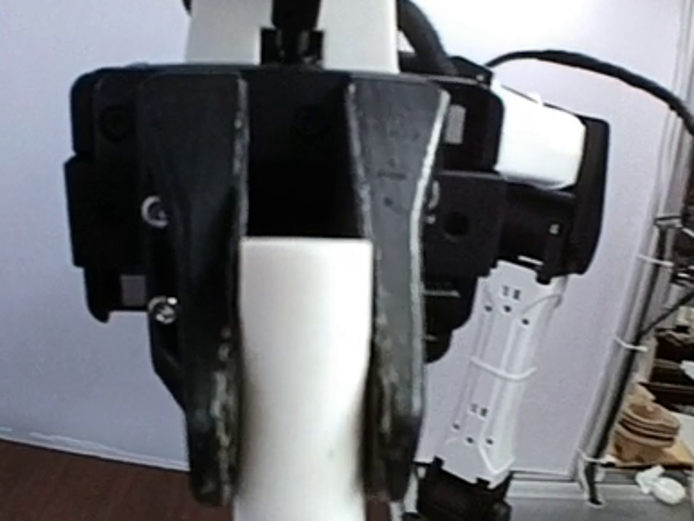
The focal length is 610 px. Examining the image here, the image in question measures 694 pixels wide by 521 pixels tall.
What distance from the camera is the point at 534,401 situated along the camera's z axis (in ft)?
2.530

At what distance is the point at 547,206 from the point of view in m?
0.438

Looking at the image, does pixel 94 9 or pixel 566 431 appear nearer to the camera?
pixel 94 9

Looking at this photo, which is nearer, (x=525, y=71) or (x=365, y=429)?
(x=365, y=429)

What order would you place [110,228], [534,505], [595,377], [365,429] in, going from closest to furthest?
1. [365,429]
2. [110,228]
3. [534,505]
4. [595,377]

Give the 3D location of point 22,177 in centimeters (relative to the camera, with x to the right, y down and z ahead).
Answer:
(-38.9, -10.7, 66.0)

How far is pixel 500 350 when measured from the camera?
1.609ft

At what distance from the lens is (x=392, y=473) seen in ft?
0.214

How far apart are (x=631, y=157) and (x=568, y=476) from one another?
44.4cm

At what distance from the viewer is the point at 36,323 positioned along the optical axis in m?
0.698

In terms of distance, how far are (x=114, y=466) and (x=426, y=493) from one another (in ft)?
1.282

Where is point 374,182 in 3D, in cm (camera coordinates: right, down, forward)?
(0.4, -1.2, 9.1)

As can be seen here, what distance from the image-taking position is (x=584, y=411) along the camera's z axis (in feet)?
2.561

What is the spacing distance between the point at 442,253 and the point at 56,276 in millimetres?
655

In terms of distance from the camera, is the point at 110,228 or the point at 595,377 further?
the point at 595,377

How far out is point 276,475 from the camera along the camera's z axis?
6.1cm

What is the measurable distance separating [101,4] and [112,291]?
60.9cm

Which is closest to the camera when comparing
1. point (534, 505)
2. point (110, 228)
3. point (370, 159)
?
point (370, 159)

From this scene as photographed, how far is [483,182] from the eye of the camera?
0.504 feet

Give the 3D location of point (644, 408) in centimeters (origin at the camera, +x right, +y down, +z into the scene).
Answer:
(48.5, 22.7, 88.5)

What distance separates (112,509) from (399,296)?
2.101 feet

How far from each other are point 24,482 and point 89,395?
0.494 feet

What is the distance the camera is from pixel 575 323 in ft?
2.452
